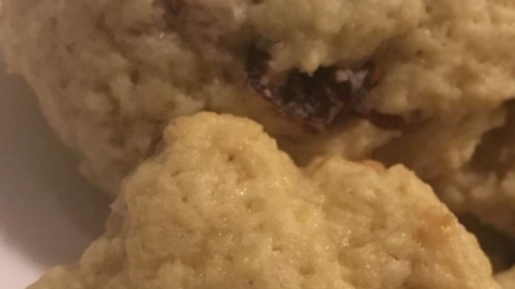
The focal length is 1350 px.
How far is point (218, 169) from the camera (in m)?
0.152
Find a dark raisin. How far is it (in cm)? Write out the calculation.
Location: (308, 90)
Edge pixels: (247, 78), (359, 100)
Size in the image = sqrt((359 - 247)^2 + (100 - 78)^2) = 114 px
Physical size: about 1.4 cm
Depth = focal length * physical size / size in the image = 1350 * 1.4 / 114 = 16.6 cm
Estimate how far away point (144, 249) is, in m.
0.149
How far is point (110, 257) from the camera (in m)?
0.154
